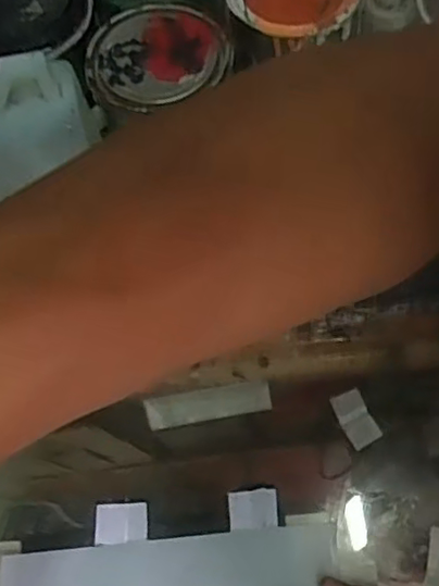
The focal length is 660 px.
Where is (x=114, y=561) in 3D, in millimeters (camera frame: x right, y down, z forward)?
(-75, 198, 496)

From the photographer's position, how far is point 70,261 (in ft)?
0.469

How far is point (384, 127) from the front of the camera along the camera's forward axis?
7.45 inches

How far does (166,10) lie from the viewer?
530 mm

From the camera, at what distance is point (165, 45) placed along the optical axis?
51.5 centimetres

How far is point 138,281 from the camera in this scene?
149 mm

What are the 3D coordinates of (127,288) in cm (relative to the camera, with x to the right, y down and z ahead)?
(-1.9, -0.1, 14.7)

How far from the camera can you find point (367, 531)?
1.581ft

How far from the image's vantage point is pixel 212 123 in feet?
0.571

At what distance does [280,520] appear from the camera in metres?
0.492

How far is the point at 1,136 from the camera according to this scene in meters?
0.451

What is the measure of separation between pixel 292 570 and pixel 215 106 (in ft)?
1.293

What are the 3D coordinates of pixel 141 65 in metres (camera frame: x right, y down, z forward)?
(-0.055, -0.168, 0.510)
